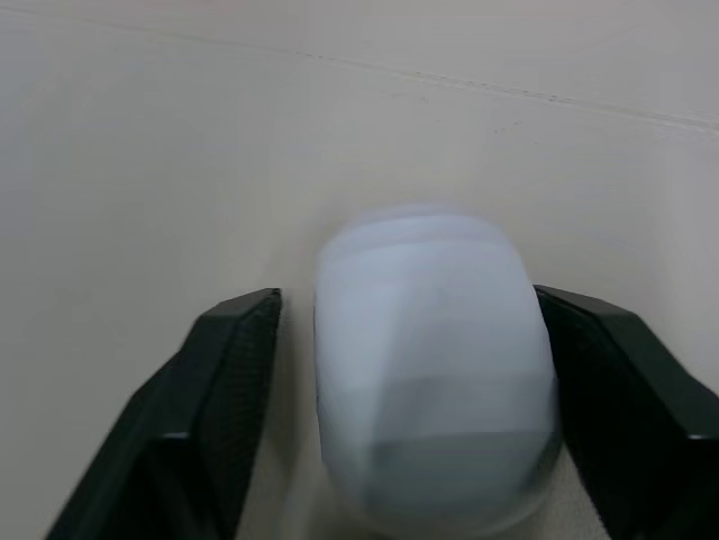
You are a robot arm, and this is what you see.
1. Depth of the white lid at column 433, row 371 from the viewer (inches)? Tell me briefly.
2.7 in from the camera.
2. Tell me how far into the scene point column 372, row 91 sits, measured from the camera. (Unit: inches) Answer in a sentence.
It's 5.2 in away.
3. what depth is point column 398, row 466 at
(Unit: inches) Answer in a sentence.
It's 2.6 in away.
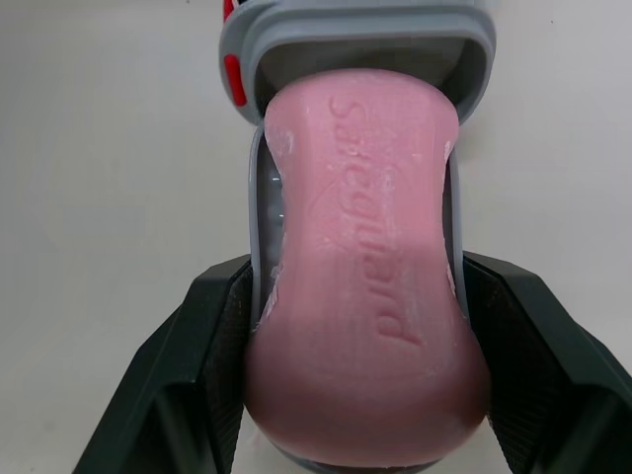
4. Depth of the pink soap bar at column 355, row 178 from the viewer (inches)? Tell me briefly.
3.0 in from the camera.
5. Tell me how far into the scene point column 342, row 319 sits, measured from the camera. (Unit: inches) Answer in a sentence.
It's 2.6 in away.
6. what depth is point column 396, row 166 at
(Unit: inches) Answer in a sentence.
It's 3.1 in away.
